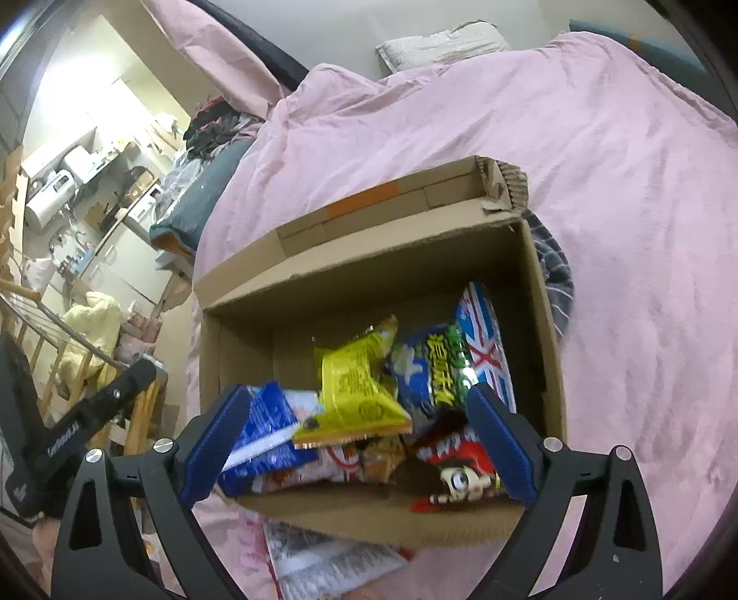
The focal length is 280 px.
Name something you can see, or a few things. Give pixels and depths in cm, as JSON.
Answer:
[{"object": "cardboard box", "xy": [540, 296], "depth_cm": 12.7}]

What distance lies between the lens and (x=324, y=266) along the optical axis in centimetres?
18.9

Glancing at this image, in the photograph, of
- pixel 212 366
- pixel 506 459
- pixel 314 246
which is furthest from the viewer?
pixel 314 246

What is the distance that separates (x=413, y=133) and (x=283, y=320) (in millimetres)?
532

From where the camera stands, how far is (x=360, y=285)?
0.715 ft

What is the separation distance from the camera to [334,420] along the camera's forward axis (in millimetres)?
180

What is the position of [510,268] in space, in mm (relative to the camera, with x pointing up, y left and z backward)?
(29, -114, -190)

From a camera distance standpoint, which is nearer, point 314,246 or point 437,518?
point 437,518

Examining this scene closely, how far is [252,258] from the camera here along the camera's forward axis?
0.333 metres

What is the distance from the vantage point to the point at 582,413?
0.168 m

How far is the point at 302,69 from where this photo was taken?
2.794ft

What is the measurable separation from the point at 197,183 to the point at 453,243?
0.600 meters

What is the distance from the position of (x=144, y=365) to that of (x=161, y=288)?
266.3 centimetres

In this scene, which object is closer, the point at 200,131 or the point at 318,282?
the point at 318,282

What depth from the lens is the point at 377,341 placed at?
0.209 m

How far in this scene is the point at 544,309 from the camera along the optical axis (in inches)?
4.81

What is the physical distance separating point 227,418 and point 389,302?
0.633ft

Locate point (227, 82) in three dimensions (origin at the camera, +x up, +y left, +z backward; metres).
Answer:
(0.756, 0.442, -0.660)
